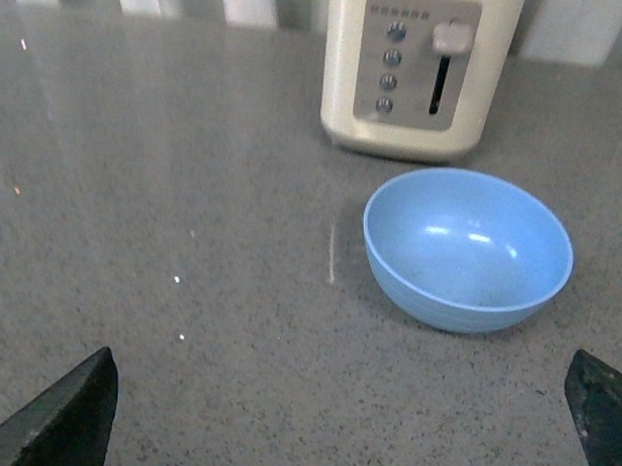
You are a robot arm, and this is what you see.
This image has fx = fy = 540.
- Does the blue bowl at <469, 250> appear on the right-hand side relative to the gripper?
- Yes
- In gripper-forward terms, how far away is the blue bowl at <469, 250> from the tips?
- Around 27.5 cm
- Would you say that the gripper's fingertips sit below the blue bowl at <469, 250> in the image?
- Yes
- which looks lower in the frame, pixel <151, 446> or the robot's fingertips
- Pixel <151, 446>
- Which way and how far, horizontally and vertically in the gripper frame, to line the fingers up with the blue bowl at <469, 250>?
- Right by 13.0 cm; down by 13.0 cm
